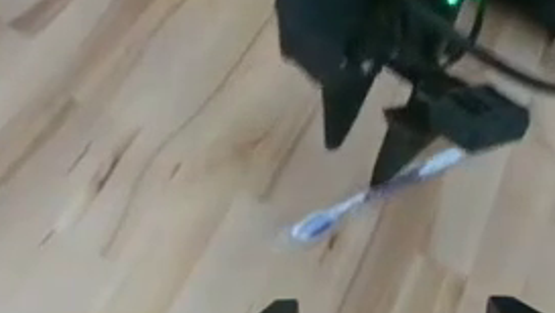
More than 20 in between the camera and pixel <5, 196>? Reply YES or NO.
NO
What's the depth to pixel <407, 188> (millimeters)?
495 mm
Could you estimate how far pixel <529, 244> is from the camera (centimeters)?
49.8 cm
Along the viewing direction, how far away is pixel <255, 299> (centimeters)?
42.4 cm
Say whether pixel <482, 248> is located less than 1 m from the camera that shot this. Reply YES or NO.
YES
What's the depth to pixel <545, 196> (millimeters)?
525 mm
